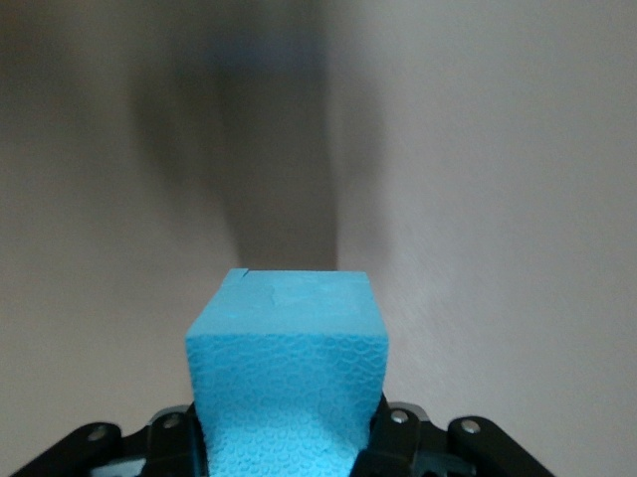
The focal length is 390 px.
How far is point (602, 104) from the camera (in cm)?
21.2
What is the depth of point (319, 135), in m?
0.225
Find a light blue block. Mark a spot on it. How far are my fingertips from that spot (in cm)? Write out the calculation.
Where the fingertips would meet: at (295, 380), depth ≈ 16.4 cm
Light blue block: at (286, 348), depth ≈ 11.2 cm
Ahead = object depth - fingertip depth = 11.2 - 16.4 = -5.2 cm
Right of the fingertips ≈ 0.1 cm
Down from the fingertips ≈ -2.8 cm
Distance = √(ahead² + right² + down²) = √((-5.2)² + 0.1² + (-2.8)²) = 5.9 cm
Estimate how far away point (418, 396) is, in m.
0.250
